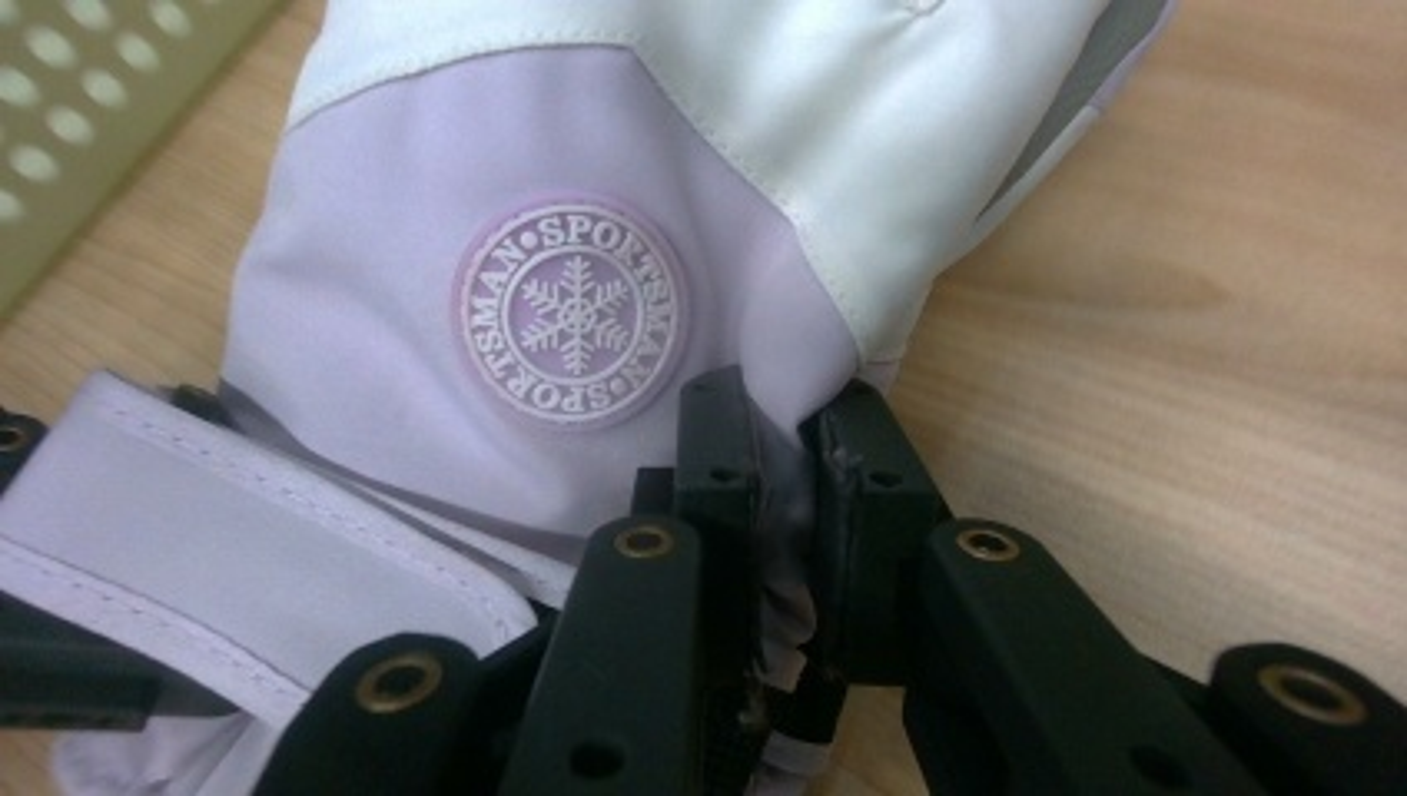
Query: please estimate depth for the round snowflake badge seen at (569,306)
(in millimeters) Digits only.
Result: 81
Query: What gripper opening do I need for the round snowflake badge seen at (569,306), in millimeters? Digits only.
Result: 25
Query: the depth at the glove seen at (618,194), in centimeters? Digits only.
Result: 7.9
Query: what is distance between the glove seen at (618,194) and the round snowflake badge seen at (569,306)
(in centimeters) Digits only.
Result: 1.4
